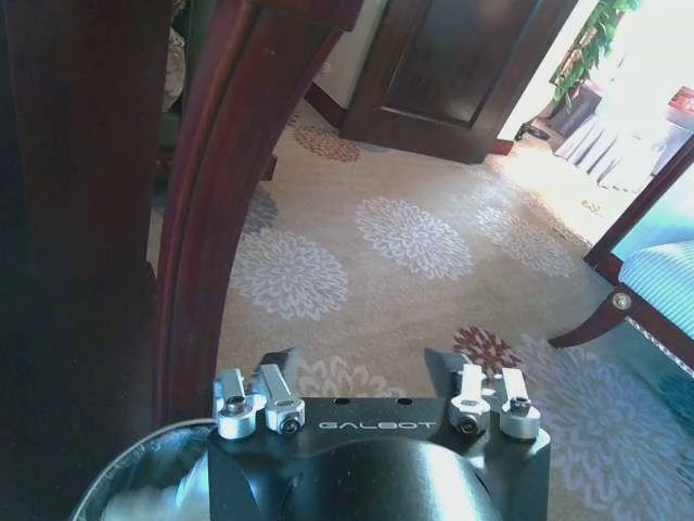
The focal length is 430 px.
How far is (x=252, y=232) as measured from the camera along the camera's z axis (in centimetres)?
116.9

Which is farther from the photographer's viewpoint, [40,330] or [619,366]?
[619,366]

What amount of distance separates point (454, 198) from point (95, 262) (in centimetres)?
145.7

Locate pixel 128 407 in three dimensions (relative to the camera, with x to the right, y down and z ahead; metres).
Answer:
(-0.328, 0.222, 0.644)

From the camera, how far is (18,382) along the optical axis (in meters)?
0.61

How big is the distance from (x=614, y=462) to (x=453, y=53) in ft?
5.27

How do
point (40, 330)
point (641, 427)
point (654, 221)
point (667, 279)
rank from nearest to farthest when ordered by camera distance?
1. point (40, 330)
2. point (667, 279)
3. point (641, 427)
4. point (654, 221)

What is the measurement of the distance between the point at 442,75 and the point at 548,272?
0.96 meters

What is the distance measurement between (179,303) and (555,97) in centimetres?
316.5

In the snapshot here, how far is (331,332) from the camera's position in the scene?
997 mm

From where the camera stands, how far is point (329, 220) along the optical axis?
1.35 meters

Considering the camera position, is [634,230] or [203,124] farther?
[634,230]

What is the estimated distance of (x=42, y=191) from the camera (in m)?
0.64

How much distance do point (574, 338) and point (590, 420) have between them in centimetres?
23.0

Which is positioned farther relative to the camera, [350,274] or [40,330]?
[350,274]

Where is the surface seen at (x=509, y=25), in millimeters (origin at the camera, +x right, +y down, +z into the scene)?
(715, -1020, 1811)

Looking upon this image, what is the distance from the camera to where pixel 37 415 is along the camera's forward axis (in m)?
0.60

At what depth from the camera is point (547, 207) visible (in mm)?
2195

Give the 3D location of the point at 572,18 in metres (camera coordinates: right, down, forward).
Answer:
(1.150, -1.223, 2.113)

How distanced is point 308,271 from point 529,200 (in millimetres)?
1529

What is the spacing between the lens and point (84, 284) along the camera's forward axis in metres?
0.77

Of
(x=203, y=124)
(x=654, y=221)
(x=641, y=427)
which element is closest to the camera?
(x=203, y=124)

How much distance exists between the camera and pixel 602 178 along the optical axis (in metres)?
3.00
